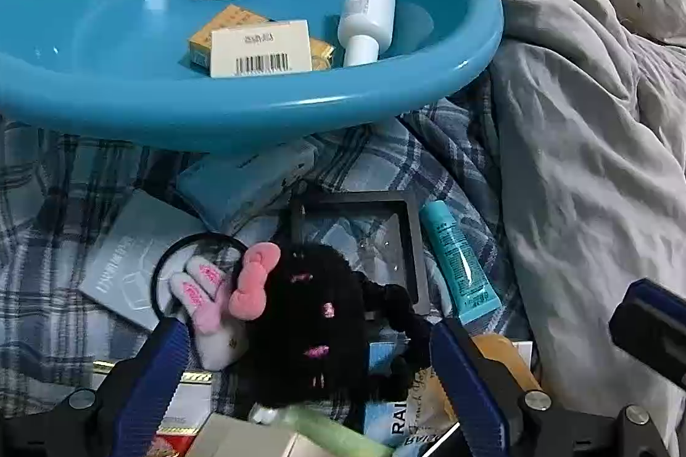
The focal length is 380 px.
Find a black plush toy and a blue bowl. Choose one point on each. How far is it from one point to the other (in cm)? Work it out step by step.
Black plush toy: pixel (308, 343), depth ≈ 13.9 cm
Blue bowl: pixel (71, 28), depth ≈ 21.8 cm
Gap in the image plane ≈ 26.2 cm
Depth gap = 21.8 − 13.9 = 7.9 cm
Straight-line distance = √(gap in the image plane² + depth gap²) = √(26.2² + 7.9²) = 27.4 cm
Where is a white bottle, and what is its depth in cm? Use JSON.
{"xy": [370, 0], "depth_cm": 23.7}
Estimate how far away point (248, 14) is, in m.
0.237
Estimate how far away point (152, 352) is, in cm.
9.1
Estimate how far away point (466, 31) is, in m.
0.151
